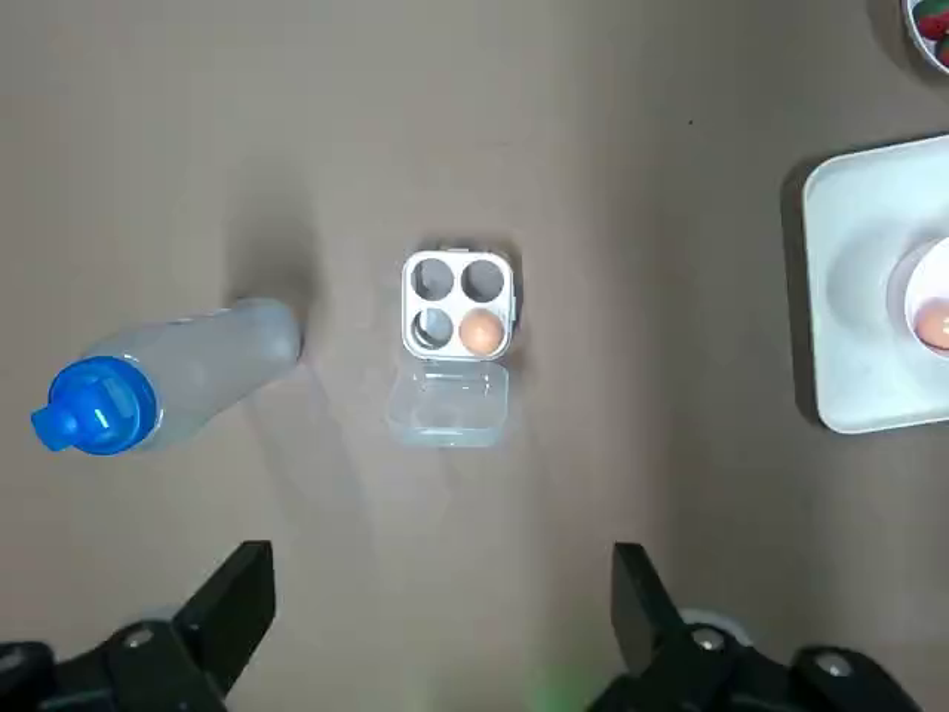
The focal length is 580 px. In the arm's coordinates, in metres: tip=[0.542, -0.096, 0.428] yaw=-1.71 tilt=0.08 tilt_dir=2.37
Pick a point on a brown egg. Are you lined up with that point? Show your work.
Brown egg: pixel (482, 330)
Going straight down, the gripper lands at: (494, 339)
Error right in the image ≈ -0.011 m
Error up in the image ≈ 0.009 m
Image right, in the arm's axes = (cos(yaw), sin(yaw)) = (cos(-1.71), sin(-1.71)) = (-0.139, -0.990)
Image up, in the arm's axes = (-sin(yaw), cos(yaw)) = (0.990, -0.139)
Move = error right × image right + error up × image up = -0.011 × (-0.139, -0.990) + 0.009 × (0.990, -0.139) = (0.010, 0.010) m
New position = tip + move = (0.542, -0.096) + (0.010, 0.010) = (0.552, -0.086) m
Distance to move = √(0.010² + 0.010²) = 0.014 m
Lined up (within 0.02 m)? 0.014 < 0.02, so yes
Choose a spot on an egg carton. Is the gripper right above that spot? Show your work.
Egg carton: pixel (447, 282)
Going straight down, the gripper lands at: (494, 339)
Error right in the image ≈ -0.047 m
Error up in the image ≈ 0.051 m
Image right, in the arm's axes = (cos(yaw), sin(yaw)) = (cos(-1.71), sin(-1.71)) = (-0.139, -0.990)
Image up, in the arm's axes = (-sin(yaw), cos(yaw)) = (0.990, -0.139)
Move = error right × image right + error up × image up = -0.047 × (-0.139, -0.990) + 0.051 × (0.990, -0.139) = (0.057, 0.039) m
New position = tip + move = (0.542, -0.096) + (0.057, 0.039) = (0.599, -0.057) m
Distance to move = √(0.057² + 0.039²) = 0.069 m
Lined up (within 0.02 m)? 0.069 ≥ 0.02, so no
